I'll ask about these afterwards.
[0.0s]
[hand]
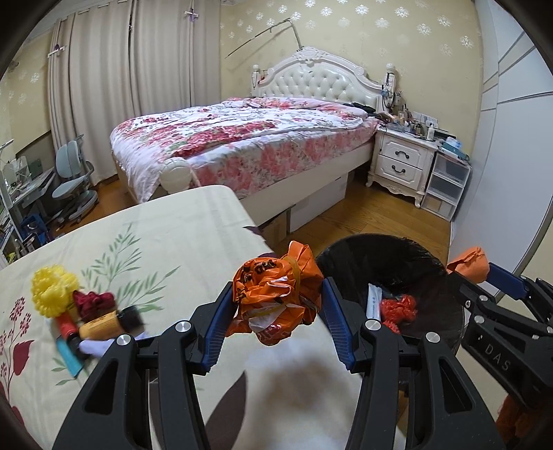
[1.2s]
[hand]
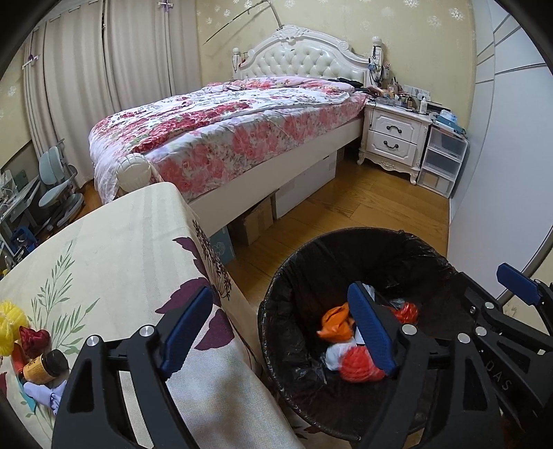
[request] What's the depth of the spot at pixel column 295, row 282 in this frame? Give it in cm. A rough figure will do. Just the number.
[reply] 25
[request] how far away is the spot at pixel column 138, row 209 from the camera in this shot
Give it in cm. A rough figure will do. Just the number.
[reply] 24
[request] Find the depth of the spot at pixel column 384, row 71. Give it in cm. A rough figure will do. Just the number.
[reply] 131
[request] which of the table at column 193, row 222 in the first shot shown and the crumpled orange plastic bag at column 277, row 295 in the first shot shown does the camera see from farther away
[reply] table
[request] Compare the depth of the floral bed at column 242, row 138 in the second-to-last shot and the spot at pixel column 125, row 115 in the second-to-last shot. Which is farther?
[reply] spot at pixel column 125, row 115 in the second-to-last shot
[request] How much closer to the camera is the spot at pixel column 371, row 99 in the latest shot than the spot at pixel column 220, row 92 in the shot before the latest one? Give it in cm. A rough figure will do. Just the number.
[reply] 137
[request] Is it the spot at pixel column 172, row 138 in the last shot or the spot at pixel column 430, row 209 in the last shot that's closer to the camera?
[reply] spot at pixel column 172, row 138 in the last shot
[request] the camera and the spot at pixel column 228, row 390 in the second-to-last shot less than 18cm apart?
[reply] Yes.
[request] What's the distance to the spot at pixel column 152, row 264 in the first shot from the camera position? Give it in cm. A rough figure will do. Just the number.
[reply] 22
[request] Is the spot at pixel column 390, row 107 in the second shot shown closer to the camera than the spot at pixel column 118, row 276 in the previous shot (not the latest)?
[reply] No.
